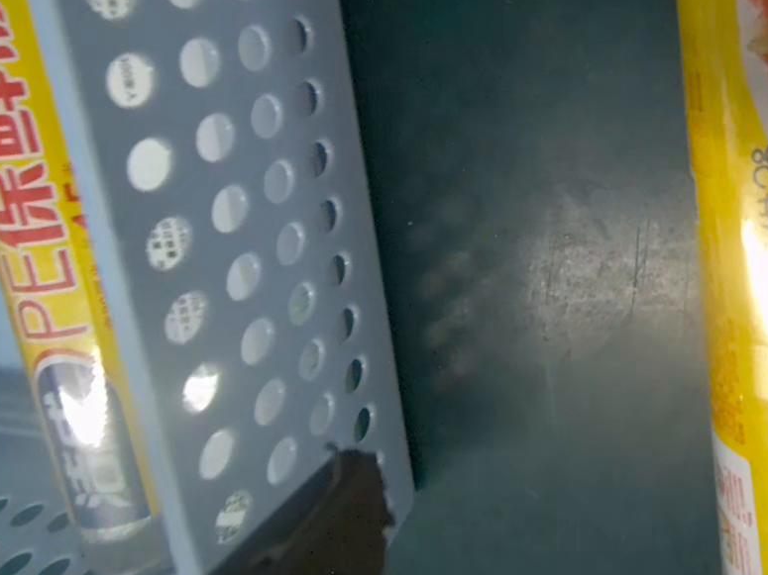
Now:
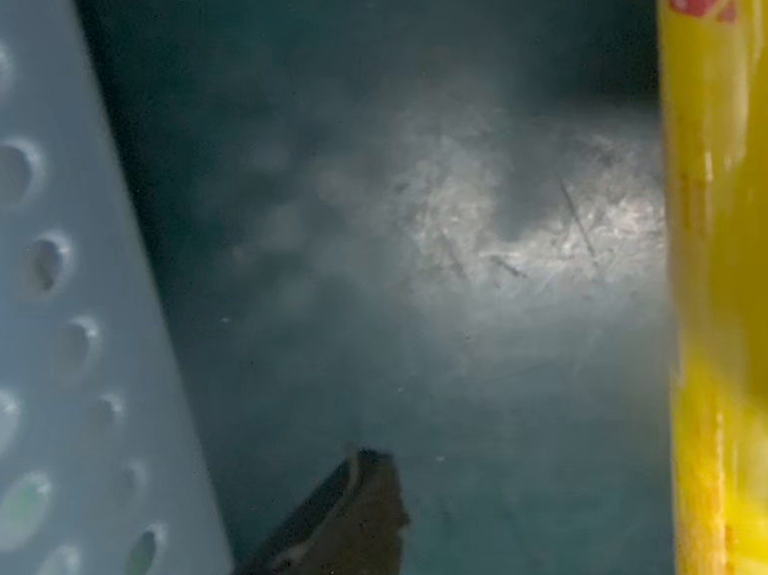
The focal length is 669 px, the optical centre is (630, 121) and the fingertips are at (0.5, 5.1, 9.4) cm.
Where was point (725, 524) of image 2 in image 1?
[728, 319]
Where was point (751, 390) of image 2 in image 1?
[736, 212]
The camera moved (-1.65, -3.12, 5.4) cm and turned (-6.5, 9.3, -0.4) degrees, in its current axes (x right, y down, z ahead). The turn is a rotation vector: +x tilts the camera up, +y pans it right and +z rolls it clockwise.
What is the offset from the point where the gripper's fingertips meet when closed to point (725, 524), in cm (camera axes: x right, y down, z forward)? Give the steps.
Match in image 1: (728, 319)
Lens distortion: small
With the camera's turn undone = (728, 319) rotated by (6.5, -9.3, 0.4) degrees = (616, 237)
Disparity in y = 237 - 524 = -287 px
Pixels from centre = 237 - 121 = 116 px
Depth = (focal length × move down - pixels from centre × move ahead) / disparity = (669 × (-3.12) - 116 × 5.4) / (-287) = (-2087.28 - 626.4) / (-287) = -2713.68 / (-287) = 9.5 cm
Right of the camera ≈ 1.4 cm
Down from the camera ≈ 5.3 cm
From the fingertips = (right, down, depth) - fingertips = (1.4, 5.3, 9.5) - (0.5, 5.1, 9.4) = (0.9, 0.2, 0.1) cm
Between the fingers? yes
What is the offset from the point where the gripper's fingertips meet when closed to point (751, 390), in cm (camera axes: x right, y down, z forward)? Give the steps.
Match in image 1: (736, 212)
Lens distortion: small
With the camera's turn undone = (736, 212) rotated by (6.5, -9.3, 0.4) degrees = (626, 135)
Disparity in y = 135 - 390 = -255 px
Pixels from centre = 135 - 121 = 14 px
Depth = (focal length × move down - pixels from centre × move ahead) / disparity = (669 × (-3.12) - 14 × 5.4) / (-255) = (-2087.28 - 75.6) / (-255) = -2162.88 / (-255) = 8.5 cm
Right of the camera ≈ 1.5 cm
Down from the camera ≈ 3.2 cm
From the fingertips = (right, down, depth) - fingertips = (1.5, 3.2, 8.5) - (0.5, 5.1, 9.4) = (1.0, -1.9, -0.9) cm
Between the fingers? no
